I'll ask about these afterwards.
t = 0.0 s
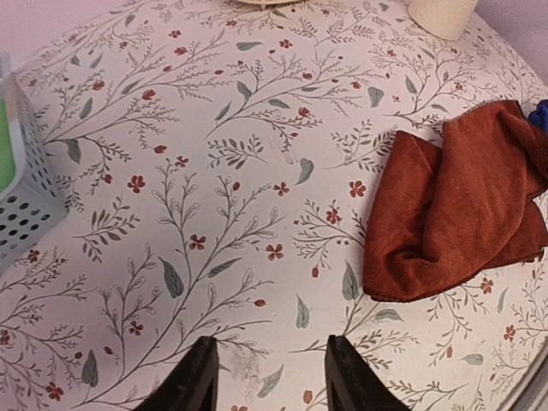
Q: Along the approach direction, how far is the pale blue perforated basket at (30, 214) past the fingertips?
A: 9.6 cm.
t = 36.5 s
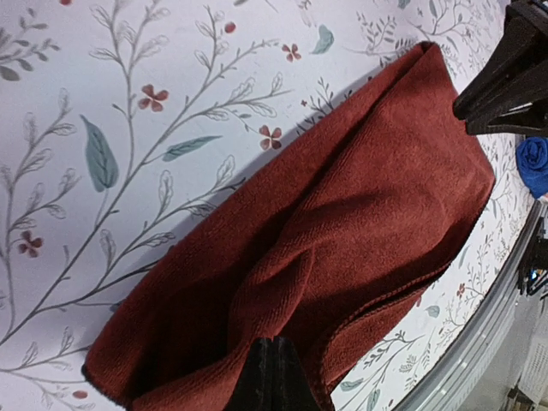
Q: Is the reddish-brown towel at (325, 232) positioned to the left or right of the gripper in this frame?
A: Right.
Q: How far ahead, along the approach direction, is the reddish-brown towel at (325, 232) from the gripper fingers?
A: 6.1 cm.
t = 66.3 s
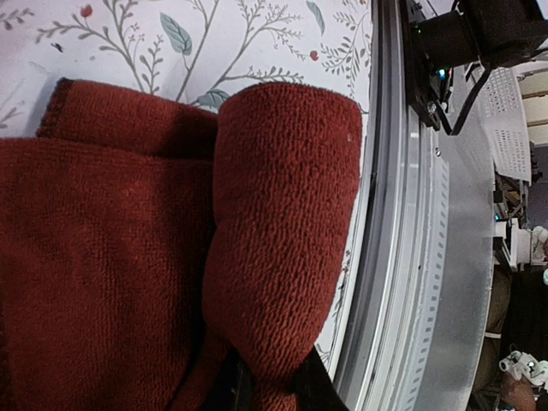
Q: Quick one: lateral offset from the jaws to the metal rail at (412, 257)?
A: Right 11.7 cm.
